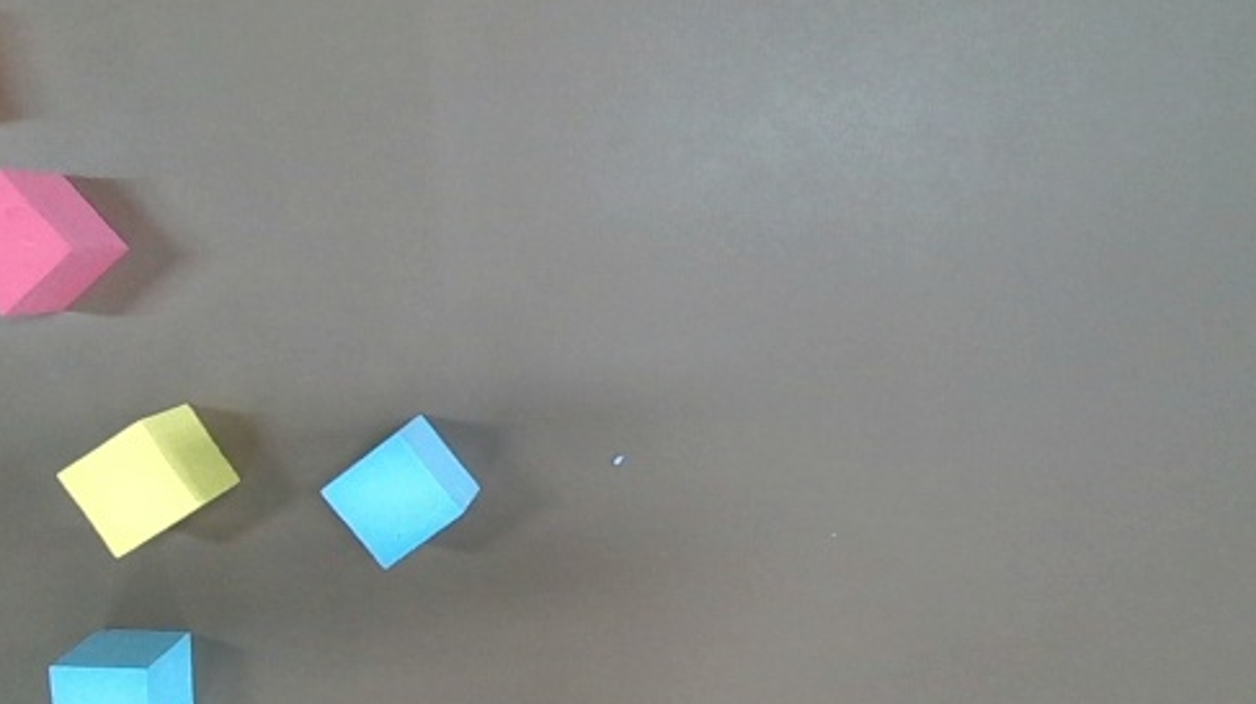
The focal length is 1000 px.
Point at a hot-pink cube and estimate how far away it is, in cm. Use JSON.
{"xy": [24, 238], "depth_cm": 55.5}
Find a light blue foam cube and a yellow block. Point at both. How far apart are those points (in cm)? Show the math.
Light blue foam cube: pixel (408, 486), depth ≈ 57.7 cm
Yellow block: pixel (163, 465), depth ≈ 57.4 cm
Gap in the image plane ≈ 14.2 cm
Depth gap = 57.7 − 57.4 = 0.3 cm
Straight-line distance = √(gap in the image plane² + depth gap²) = √(14.2² + 0.3²) = 14.2 cm
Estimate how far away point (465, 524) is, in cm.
64.4
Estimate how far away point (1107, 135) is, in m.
0.598
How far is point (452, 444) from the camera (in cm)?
63.3
